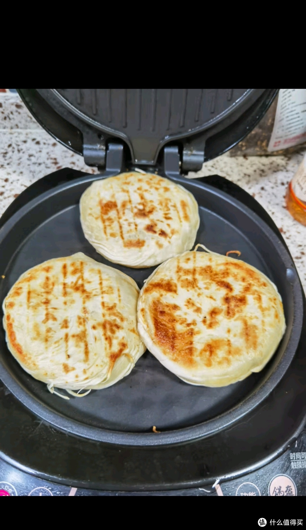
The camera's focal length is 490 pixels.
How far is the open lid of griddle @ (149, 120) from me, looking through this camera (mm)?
539 mm
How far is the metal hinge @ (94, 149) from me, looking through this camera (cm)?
55.7 cm
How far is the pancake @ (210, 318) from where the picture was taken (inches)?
18.4 in
